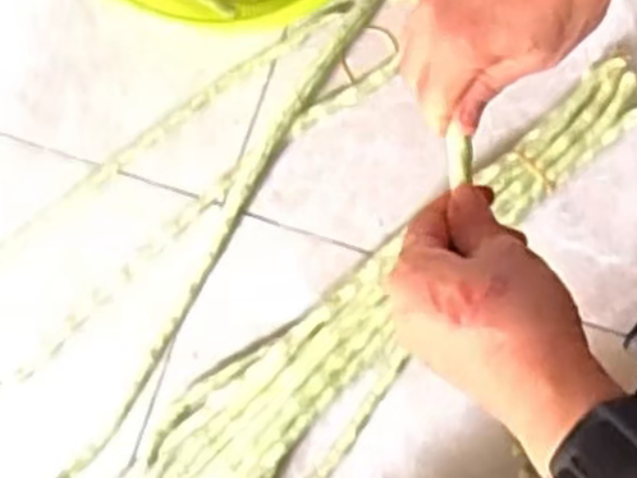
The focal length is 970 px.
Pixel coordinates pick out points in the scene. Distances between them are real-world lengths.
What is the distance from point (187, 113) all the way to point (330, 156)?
111mm

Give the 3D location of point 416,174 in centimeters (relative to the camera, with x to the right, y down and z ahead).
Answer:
(7.3, -4.9, 72.3)

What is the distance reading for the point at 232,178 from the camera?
2.379 ft

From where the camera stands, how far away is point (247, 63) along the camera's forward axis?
72.7 cm

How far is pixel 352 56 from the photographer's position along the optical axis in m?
0.728

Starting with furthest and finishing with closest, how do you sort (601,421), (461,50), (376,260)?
(376,260) → (461,50) → (601,421)

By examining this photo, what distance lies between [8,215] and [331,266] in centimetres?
23.8

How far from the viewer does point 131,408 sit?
71.2cm

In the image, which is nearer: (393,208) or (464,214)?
(464,214)

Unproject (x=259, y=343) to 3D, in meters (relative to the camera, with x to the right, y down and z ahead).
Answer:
(-0.042, 0.073, 0.720)

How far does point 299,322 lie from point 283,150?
126 mm

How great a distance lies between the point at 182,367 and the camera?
2.362ft

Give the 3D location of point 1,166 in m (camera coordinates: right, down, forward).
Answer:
(-0.231, -0.055, 0.738)

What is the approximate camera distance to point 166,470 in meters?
0.697

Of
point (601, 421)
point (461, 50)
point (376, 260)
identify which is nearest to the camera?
point (601, 421)

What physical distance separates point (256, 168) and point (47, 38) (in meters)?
0.192

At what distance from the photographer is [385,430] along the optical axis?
0.700m

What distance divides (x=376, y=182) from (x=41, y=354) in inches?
10.58

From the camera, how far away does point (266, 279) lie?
73.7cm

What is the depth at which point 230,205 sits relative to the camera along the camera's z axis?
712mm

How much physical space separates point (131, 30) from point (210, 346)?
243mm

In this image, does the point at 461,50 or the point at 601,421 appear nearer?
the point at 601,421

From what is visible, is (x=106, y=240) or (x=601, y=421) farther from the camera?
(x=106, y=240)
